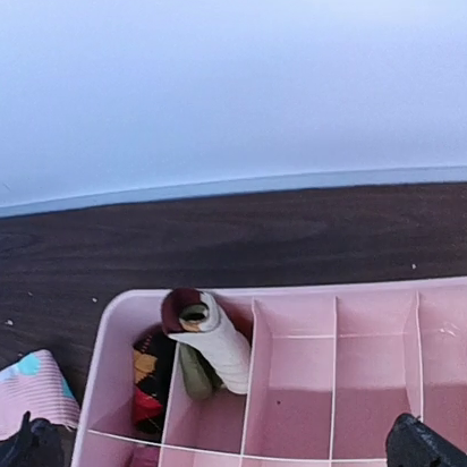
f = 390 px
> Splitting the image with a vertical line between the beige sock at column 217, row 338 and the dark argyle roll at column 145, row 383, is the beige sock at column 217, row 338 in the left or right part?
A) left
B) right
B
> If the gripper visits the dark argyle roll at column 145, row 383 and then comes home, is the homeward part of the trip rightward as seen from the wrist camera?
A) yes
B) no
A
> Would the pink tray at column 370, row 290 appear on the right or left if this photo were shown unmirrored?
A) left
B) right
B
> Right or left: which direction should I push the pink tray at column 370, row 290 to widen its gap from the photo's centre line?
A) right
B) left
A
